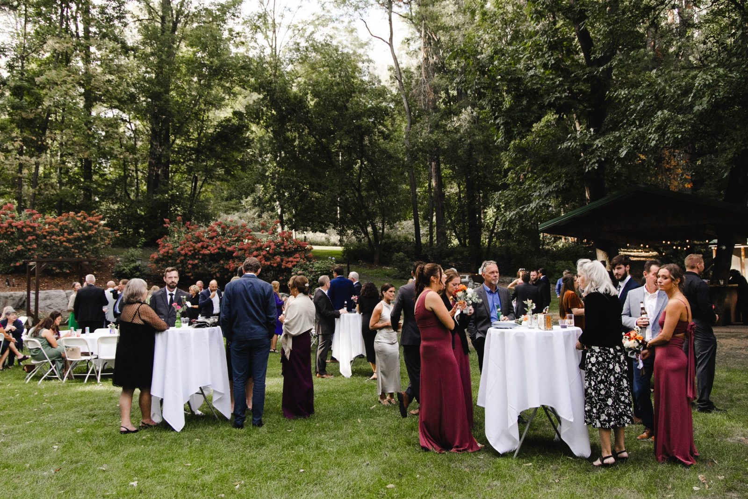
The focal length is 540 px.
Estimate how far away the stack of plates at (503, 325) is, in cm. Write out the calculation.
Edge pixels: (491, 324), (518, 324)
Actual size ~ 27.9 cm
Size in pixels = 518 - 491 = 27 px
Depth = focal length * actual size / size in pixels = 540 * 27.9 / 27 = 558.0 cm
